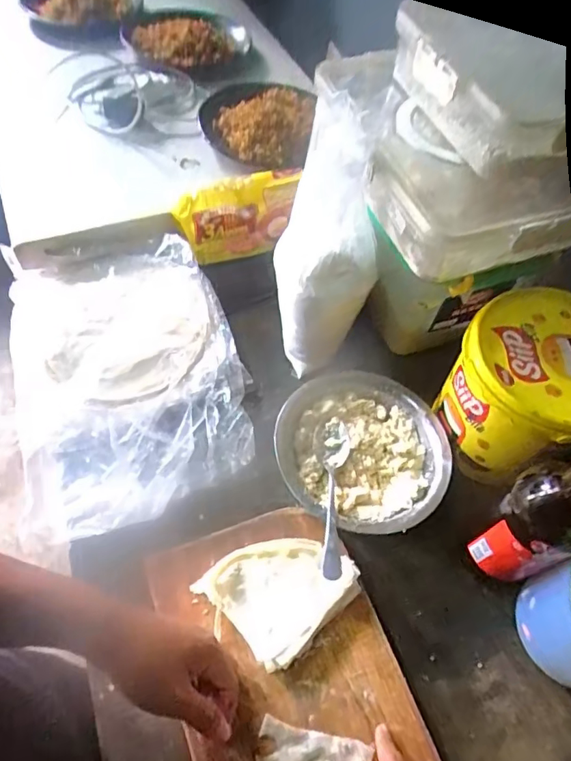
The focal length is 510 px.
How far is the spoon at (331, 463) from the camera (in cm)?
51.8
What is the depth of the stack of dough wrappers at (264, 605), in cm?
48.1
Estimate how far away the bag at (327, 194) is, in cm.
55.0
